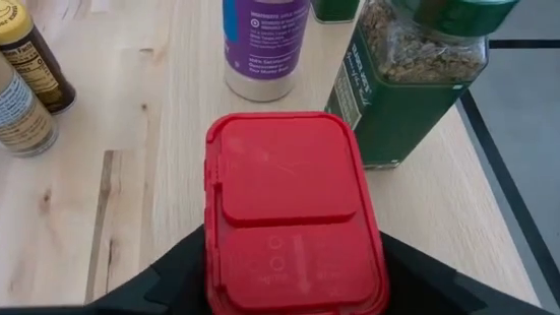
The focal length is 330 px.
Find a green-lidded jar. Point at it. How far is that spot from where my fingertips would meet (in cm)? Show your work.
Where the fingertips would meet: pixel (294, 242), depth: about 10.9 cm
Green-lidded jar: pixel (416, 55), depth: about 11.9 cm
Ahead = object depth - fingertip depth = 11.9 - 10.9 = 1.0 cm
Right of the fingertips: about 4.5 cm
Down from the fingertips: about -6.6 cm
Distance = sqrt(ahead^2 + right^2 + down^2) = sqrt(1.0^2 + 4.5^2 + (-6.6)^2) = 8.1 cm
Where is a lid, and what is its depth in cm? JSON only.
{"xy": [298, 279], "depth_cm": 8.1}
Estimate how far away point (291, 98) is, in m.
0.216
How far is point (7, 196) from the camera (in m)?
0.325
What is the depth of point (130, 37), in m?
0.436
